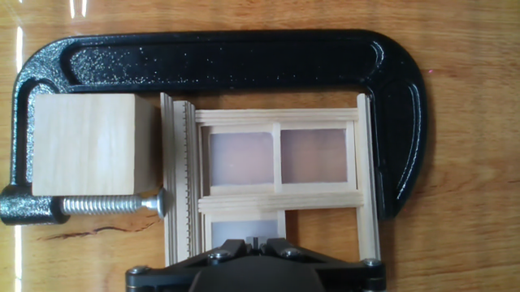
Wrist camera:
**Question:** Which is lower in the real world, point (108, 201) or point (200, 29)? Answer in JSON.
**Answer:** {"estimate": "point (200, 29)"}

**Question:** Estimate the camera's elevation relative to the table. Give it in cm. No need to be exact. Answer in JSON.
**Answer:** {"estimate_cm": 28}

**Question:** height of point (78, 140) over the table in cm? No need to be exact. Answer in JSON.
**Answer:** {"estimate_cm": 6}

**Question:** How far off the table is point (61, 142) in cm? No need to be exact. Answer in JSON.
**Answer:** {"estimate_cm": 6}

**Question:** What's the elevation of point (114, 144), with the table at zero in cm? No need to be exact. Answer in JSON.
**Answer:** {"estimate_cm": 6}

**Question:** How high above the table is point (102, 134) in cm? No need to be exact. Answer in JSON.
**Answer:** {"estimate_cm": 6}

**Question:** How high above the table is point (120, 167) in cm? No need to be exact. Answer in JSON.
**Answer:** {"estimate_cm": 6}

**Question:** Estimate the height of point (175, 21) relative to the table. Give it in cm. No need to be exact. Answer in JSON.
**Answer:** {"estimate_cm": 0}

